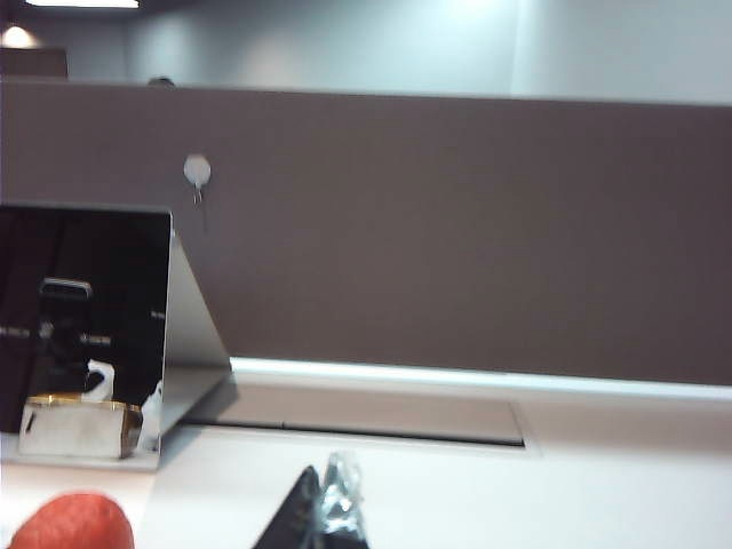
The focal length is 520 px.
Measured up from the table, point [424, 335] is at 6.3 centimetres.
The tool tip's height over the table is 23.3 centimetres.
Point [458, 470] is 0.0 centimetres above the table.
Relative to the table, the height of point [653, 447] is 0.0 centimetres.
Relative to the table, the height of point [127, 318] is 12.8 centimetres.
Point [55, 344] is 10.2 centimetres above the table.
